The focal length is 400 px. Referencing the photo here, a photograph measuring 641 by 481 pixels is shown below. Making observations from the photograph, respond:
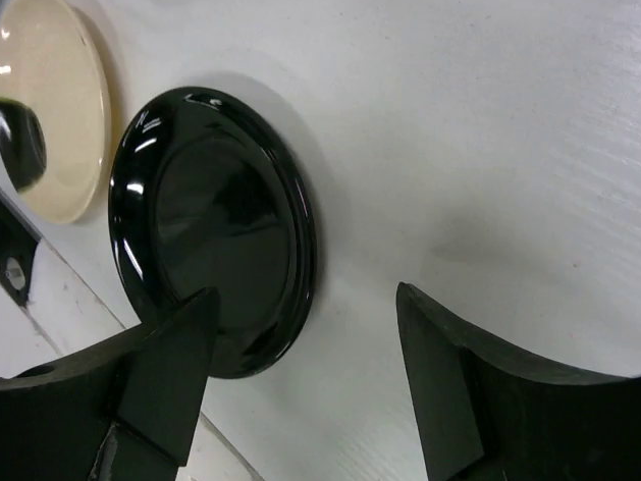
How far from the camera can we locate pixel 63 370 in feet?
0.240

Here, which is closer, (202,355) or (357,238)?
(202,355)

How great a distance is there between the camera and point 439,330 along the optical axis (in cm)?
9.8

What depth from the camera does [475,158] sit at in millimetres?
142

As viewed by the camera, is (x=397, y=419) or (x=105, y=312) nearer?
(x=397, y=419)

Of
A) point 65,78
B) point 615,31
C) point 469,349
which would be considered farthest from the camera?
point 65,78

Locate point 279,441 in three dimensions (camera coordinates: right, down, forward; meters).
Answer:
(-0.022, 0.110, 0.219)

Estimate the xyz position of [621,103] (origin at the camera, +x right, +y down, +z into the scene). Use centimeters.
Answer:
(8.9, -4.0, 11.7)

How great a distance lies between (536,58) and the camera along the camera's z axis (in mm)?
127

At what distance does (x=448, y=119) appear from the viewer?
5.71 inches

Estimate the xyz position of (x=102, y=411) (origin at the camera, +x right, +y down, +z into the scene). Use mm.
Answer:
(-38, 30, 70)

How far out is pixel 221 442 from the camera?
0.244m

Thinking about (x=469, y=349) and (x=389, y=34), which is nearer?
(x=469, y=349)

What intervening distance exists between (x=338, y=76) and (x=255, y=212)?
71mm

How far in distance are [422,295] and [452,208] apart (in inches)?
1.52

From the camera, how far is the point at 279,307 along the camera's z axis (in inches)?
7.43

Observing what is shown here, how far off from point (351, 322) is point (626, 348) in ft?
0.328

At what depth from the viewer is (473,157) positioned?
142 millimetres

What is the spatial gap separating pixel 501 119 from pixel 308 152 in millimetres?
80

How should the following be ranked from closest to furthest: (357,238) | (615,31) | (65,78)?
1. (615,31)
2. (357,238)
3. (65,78)

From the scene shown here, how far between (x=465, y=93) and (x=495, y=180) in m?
0.033

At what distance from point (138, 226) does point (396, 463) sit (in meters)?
0.189

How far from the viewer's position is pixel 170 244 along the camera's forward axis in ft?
0.765
